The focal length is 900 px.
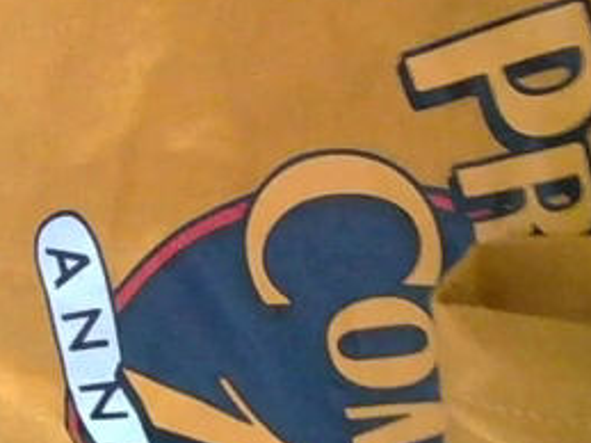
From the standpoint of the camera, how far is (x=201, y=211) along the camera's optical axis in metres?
0.184

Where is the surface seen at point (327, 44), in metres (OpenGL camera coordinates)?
(0.006, 0.032, -0.163)

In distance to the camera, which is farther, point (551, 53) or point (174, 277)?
point (174, 277)

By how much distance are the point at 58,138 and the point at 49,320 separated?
0.046m

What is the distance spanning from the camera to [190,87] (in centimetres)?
17.9

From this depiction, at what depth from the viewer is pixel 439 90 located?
6.09 inches

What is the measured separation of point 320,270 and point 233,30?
0.049 meters

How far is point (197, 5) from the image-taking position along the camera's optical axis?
0.173 metres

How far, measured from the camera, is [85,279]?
20.4 cm

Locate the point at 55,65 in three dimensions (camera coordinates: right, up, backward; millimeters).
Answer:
(-52, 34, -194)

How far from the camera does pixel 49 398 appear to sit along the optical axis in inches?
8.78

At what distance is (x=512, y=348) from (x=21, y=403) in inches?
5.39

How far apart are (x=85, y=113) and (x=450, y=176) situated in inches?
3.24

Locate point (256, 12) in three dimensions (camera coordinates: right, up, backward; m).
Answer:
(-0.007, 0.039, -0.167)

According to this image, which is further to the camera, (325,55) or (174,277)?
(174,277)

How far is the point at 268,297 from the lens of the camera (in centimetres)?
18.2

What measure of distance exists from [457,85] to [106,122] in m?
0.078

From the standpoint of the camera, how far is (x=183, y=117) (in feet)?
0.594

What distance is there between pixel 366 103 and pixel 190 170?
4.2 centimetres

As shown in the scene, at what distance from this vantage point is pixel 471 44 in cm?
15.0
